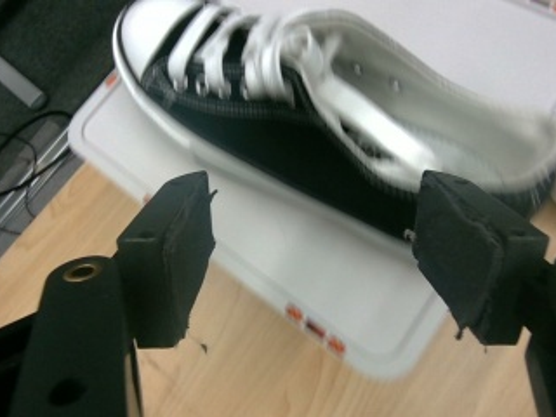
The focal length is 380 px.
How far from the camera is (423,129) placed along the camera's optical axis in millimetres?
185

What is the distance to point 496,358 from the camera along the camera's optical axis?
1.061ft

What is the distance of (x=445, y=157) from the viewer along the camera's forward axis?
7.02 inches

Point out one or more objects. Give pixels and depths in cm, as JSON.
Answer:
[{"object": "sneaker", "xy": [330, 146], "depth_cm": 17.6}]

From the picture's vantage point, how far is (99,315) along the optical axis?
0.061 m

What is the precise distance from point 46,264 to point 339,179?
39.0cm

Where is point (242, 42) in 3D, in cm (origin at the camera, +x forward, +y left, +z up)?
(19.2, 1.8, 8.4)

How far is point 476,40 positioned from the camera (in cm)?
22.5

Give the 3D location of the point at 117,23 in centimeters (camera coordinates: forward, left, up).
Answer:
(23.4, 9.9, 11.4)

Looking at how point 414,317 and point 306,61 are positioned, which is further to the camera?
point 414,317

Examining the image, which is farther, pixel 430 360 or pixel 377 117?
pixel 430 360

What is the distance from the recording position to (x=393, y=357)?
0.599ft

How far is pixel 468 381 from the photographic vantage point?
32.2cm

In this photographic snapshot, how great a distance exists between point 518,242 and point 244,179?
15.7 cm

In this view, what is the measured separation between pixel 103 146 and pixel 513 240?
0.248m

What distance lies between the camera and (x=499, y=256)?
0.240 feet

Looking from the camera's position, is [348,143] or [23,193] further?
[23,193]

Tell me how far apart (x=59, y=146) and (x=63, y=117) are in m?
0.115
